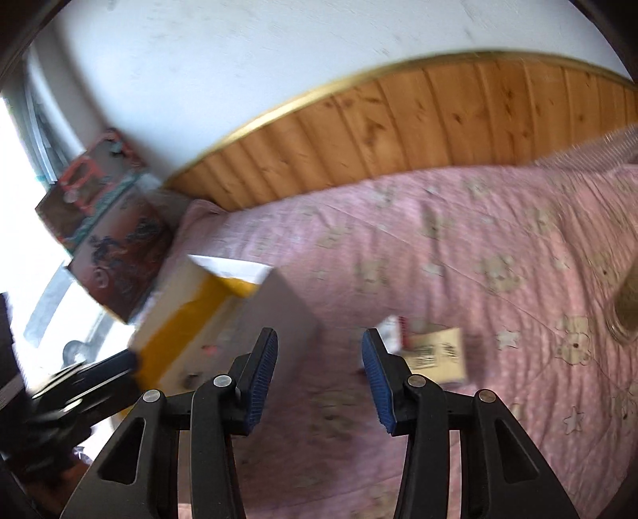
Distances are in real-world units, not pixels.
Query: Find the distance between the spot at pixel column 366, row 276 and the spot at pixel column 145, row 271. Roughly is fine.
Result: 86 centimetres
Query: Please report the distance between the lens and the spot at pixel column 270, row 271. Roughly is fine.
Result: 24 centimetres
Query: Of the spot at pixel column 357, row 162 and the spot at pixel column 275, row 222, is the latter farther from the camera? Write 1 for yes and 0 for no.
Result: 1
Query: Estimate the true distance between the spot at pixel column 357, row 162 and the spot at pixel column 270, row 271. Roughly is fine.
Result: 36 centimetres
Query: Of the spot at pixel column 366, row 276 and the spot at pixel column 285, row 354, which sits deeper in the scene?
Result: The spot at pixel column 366, row 276
Query: Estimate depth: the spot at pixel column 363, row 157. Roughly is fine.
Result: 47 centimetres
Query: From where this photo was taken, how far away is the spot at pixel column 145, row 271? Roughly is fine.
Result: 78 centimetres
Query: Please determine how far apart the spot at pixel column 363, row 157 and the spot at pixel column 275, row 222 are. Roughly is fine.
Result: 25 centimetres
